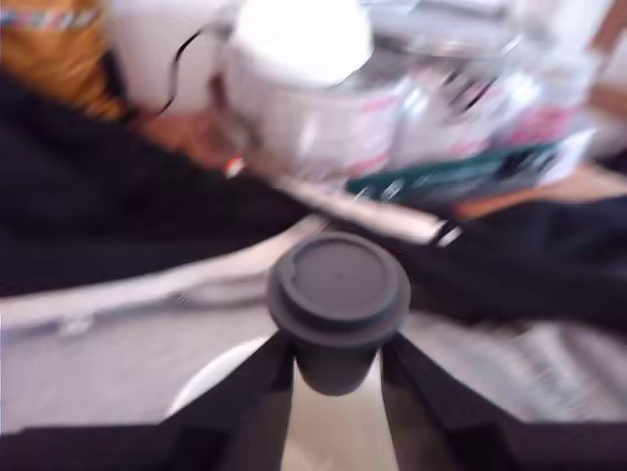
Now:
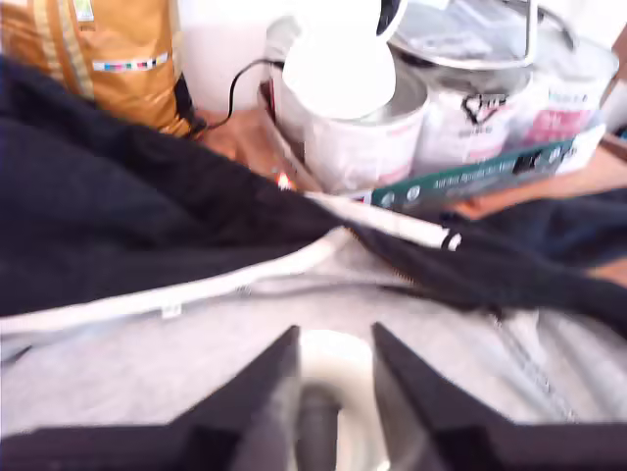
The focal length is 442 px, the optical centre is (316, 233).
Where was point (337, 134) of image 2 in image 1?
[302, 108]
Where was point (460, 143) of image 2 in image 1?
[442, 134]
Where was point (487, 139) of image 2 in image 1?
[470, 134]
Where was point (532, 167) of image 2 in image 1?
[517, 172]
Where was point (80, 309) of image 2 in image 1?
out of view
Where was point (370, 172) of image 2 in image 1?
[342, 154]
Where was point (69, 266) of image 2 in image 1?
out of view
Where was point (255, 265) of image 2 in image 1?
[198, 261]
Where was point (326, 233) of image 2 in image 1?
[290, 223]
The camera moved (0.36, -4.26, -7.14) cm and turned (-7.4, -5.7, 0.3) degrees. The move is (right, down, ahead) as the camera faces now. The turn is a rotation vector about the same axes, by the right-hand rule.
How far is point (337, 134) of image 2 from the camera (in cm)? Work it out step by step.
In image 1: (302, 108)
Lens distortion: small
With the camera's turn undone = (302, 108) rotated by (7.4, 5.7, -0.3) degrees = (346, 43)
Parallax in y = 43 − 134 = -91 px
Pixels from centre = 43 − 233 = -190 px
Depth = (focal length × move down − pixels from centre × move ahead) / parallax = (442 × (-4.26) − (-190) × (-7.14)) / (-91) = (-1882.92 − 1356.6) / (-91) = -3239.52 / (-91) = 35.6 cm
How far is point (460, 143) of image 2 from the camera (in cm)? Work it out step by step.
In image 1: (442, 134)
Lens distortion: small
With the camera's turn undone = (442, 134) rotated by (7.4, 5.7, -0.3) degrees = (497, 66)
Parallax in y = 66 − 143 = -77 px
Pixels from centre = 66 − 233 = -167 px
Depth = (focal length × move down − pixels from centre × move ahead) / parallax = (442 × (-4.26) − (-167) × (-7.14)) / (-77) = (-1882.92 − 1192.38) / (-77) = -3075.3 / (-77) = 39.9 cm
